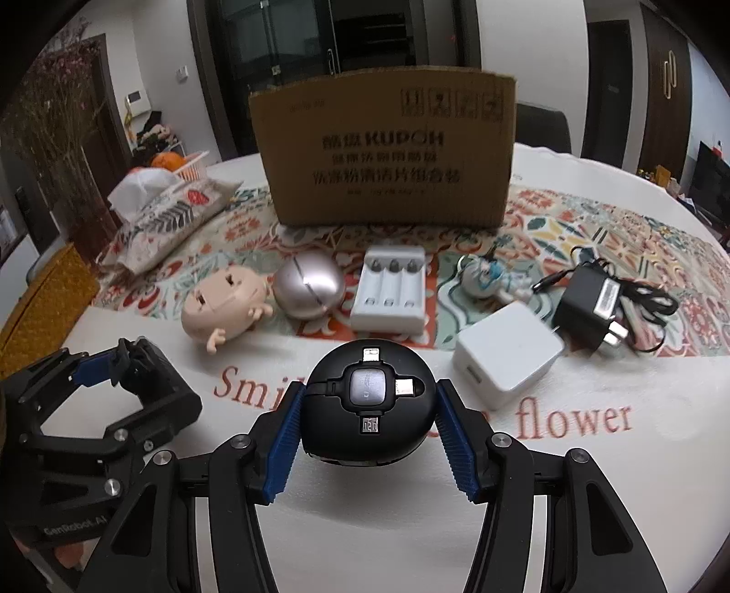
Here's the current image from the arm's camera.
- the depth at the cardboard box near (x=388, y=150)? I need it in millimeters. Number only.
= 199
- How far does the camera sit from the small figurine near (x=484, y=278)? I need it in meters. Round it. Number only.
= 0.17
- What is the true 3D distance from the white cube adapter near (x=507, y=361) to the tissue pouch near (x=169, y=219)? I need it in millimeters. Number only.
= 393
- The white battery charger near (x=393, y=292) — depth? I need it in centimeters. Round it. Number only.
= 19
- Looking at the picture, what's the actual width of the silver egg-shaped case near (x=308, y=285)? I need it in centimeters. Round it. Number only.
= 5
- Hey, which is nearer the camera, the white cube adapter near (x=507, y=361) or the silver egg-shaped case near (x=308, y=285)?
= white cube adapter
